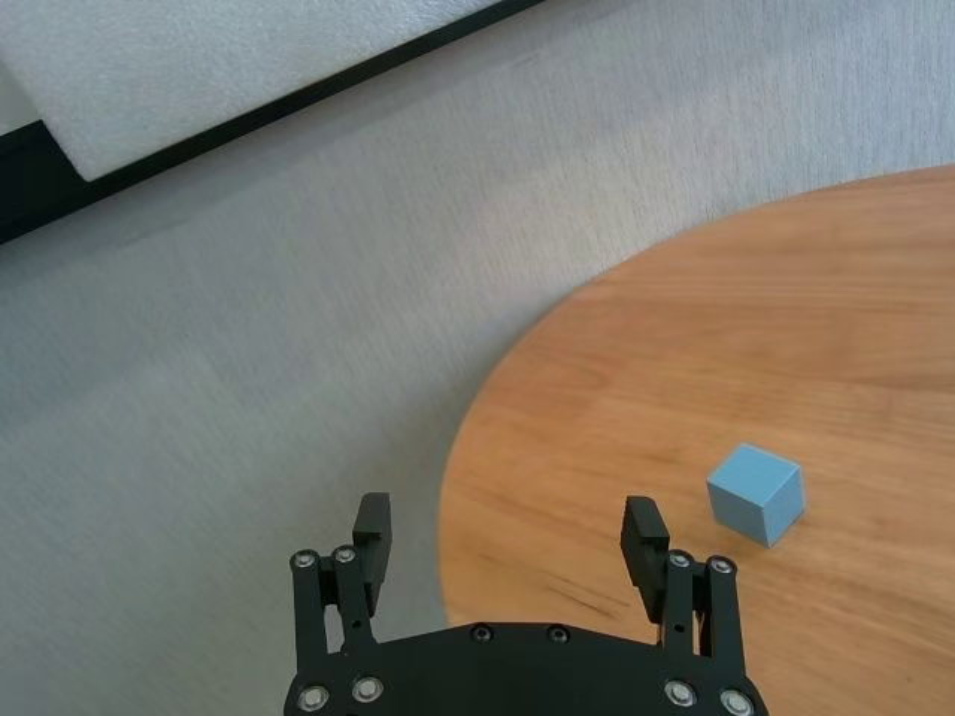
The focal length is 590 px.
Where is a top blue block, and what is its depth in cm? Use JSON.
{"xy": [751, 473], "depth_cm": 27.5}
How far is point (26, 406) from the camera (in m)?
0.435
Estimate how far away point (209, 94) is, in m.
0.365
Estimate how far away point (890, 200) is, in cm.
48.4
